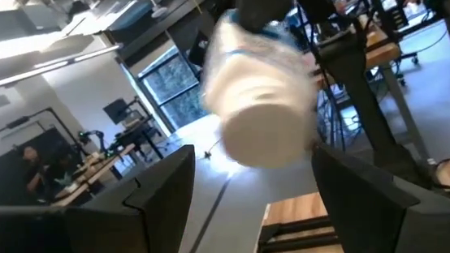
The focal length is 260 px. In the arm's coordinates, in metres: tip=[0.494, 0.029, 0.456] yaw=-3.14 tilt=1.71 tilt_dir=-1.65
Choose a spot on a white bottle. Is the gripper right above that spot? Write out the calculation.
White bottle: pixel (259, 87)
Where the gripper would land: (252, 155)
Offset right in the image ~ 0.016 m
Offset up in the image ~ -0.005 m (measured in the arm's xy plane; from this camera angle, the point appears above the landing spot)
Image right, in the arm's axes = (cos(yaw), sin(yaw)) = (cos(-3.14), sin(-3.14)) = (-1.000, -0.002)
Image up, in the arm's axes = (-sin(yaw), cos(yaw)) = (0.002, -1.000)
Move = offset right * image right + offset up * image up = 0.016 * (-1.000, -0.002) + (-0.005) * (0.002, -1.000) = (-0.016, 0.005) m
Goal = tip + move = (0.494, 0.029) + (-0.016, 0.005) = (0.478, 0.034) m
Distance to move = sqrt((-0.016)**2 + 0.005**2) = 0.017 m
Lined up (within 0.02 m)? 0.017 < 0.02, so yes
